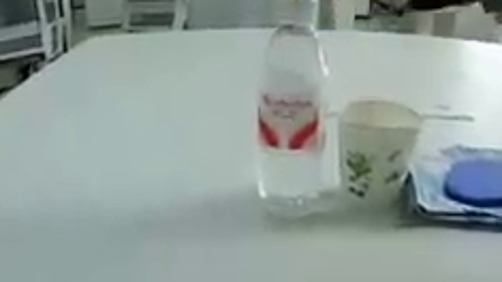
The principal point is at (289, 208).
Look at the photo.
In the camera's frame, with x right, y down, z forward, what is the (x, y, z) position of the paper cup in meters? -> [0.069, -0.050, 0.345]
